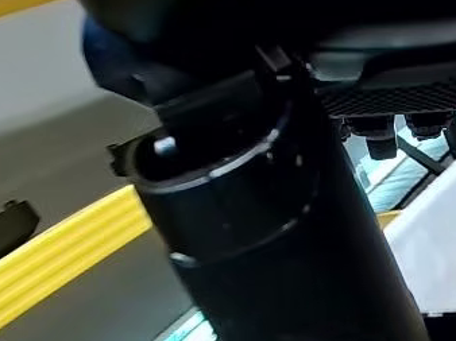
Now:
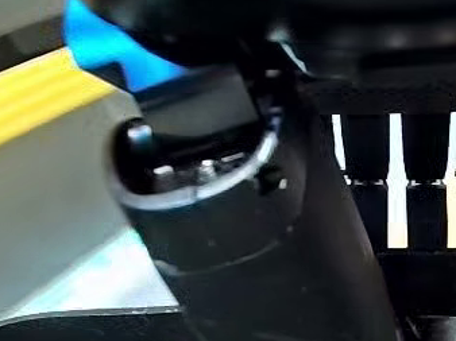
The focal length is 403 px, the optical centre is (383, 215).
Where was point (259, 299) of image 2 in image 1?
on the gripper
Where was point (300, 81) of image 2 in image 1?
on the gripper
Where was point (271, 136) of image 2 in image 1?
moved
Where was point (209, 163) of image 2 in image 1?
moved
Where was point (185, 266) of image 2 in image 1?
on the gripper
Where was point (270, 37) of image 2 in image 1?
on the gripper
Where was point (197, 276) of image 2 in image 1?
on the gripper
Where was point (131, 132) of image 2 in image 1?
on the gripper
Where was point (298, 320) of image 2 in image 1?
on the gripper
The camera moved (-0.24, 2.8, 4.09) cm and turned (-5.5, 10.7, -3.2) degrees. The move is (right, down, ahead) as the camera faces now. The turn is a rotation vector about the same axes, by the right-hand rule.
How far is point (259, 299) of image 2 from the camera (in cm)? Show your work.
Match in image 1: it moves with the camera, so can't triangulate
Estimated depth ~ 6.5 cm
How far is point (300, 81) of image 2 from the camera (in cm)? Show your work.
Match in image 1: it moves with the camera, so can't triangulate
Estimated depth ~ 6.6 cm
